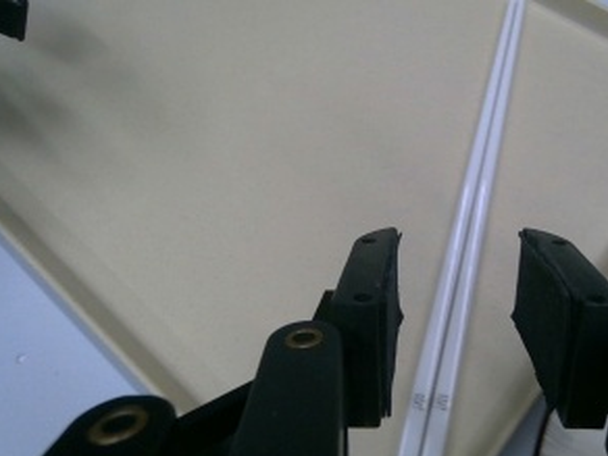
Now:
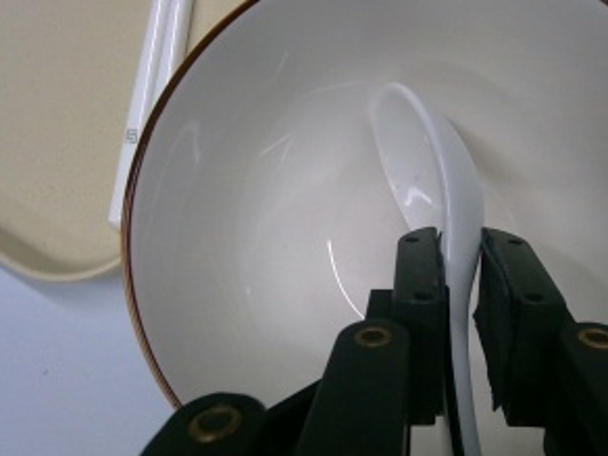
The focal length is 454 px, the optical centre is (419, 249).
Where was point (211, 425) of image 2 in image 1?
on the gripper
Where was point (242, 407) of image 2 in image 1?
on the gripper
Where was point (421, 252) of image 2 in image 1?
on the gripper
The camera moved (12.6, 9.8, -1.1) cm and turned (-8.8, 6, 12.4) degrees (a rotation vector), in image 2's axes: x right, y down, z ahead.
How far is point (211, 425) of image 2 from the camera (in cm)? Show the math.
Match in image 1: it moves with the camera, so can't triangulate
Depth ≈ 5.7 cm
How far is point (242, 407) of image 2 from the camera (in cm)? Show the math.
Match in image 1: it moves with the camera, so can't triangulate
Depth ≈ 6.0 cm
